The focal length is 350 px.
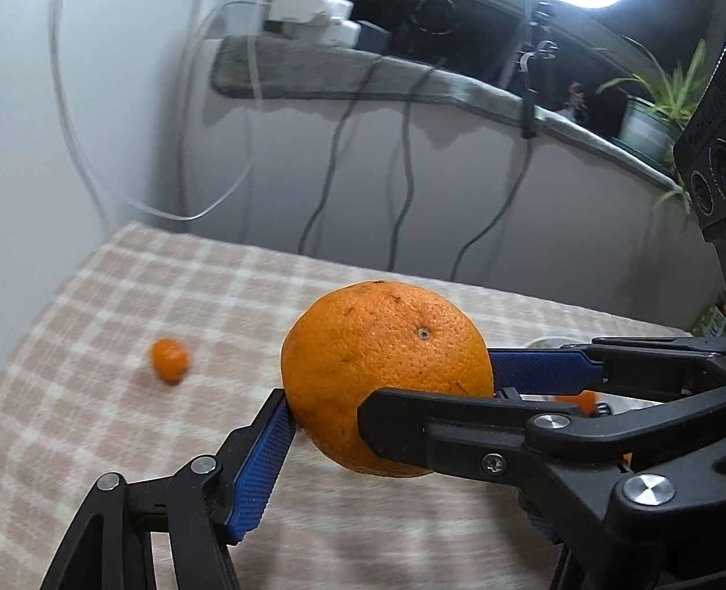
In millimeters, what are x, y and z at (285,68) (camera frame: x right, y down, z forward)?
(-102, -280, 370)

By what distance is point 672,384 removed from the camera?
0.085 m

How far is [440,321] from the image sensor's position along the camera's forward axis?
10.9cm

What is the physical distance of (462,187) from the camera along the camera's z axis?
1.560ft

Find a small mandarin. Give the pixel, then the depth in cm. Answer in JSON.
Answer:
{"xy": [171, 360], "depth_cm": 19.7}

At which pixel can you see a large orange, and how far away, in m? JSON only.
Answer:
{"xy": [384, 372], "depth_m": 0.095}

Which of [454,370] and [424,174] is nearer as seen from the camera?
[454,370]

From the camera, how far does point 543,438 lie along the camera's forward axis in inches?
2.04

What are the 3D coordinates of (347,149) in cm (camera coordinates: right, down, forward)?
(-2.3, -19.3, 44.7)

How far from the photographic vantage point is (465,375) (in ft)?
0.331

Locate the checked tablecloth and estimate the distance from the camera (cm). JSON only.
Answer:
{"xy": [113, 408], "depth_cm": 17.5}

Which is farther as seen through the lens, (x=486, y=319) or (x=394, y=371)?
(x=486, y=319)

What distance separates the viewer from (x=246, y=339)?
24.6 centimetres

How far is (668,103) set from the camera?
406 mm

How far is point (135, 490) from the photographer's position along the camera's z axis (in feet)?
0.213

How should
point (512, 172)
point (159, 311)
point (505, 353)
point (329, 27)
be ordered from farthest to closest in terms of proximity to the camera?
point (512, 172)
point (329, 27)
point (159, 311)
point (505, 353)

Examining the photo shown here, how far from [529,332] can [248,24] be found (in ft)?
1.932

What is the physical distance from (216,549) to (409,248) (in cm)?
51.5

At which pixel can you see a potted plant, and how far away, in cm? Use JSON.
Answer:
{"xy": [655, 113], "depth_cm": 40.6}

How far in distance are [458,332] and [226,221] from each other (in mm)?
487

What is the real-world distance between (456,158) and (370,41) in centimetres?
20.3
